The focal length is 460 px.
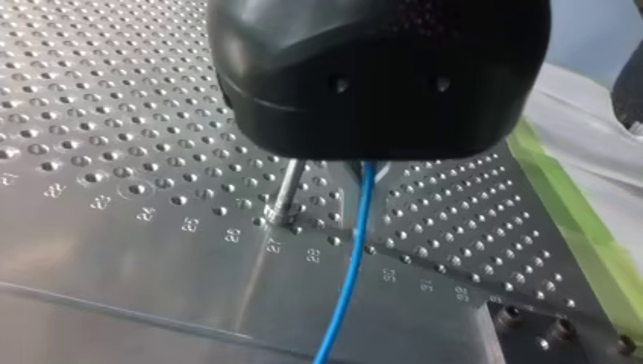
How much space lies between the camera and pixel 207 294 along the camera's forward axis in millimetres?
187

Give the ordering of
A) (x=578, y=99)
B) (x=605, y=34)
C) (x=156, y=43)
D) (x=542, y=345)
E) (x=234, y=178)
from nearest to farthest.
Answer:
(x=542, y=345) → (x=234, y=178) → (x=156, y=43) → (x=578, y=99) → (x=605, y=34)

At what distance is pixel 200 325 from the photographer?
17.5cm

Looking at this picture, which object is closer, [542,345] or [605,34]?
[542,345]

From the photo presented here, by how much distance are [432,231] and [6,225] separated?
0.689ft

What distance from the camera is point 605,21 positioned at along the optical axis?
39.39 inches

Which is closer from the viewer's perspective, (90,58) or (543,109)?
(90,58)

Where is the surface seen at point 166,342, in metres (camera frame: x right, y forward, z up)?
(-0.057, 0.165, -0.052)

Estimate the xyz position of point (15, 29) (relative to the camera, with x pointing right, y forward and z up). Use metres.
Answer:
(-0.206, 0.304, 0.110)

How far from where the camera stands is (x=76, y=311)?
0.164m

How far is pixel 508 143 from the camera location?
0.423m

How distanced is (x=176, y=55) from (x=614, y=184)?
40.0 centimetres

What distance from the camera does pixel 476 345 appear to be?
8.35 inches

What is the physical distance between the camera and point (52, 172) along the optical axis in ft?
0.699

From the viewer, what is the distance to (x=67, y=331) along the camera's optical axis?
157mm

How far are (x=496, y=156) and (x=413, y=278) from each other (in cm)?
19.9

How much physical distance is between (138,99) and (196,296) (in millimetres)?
155
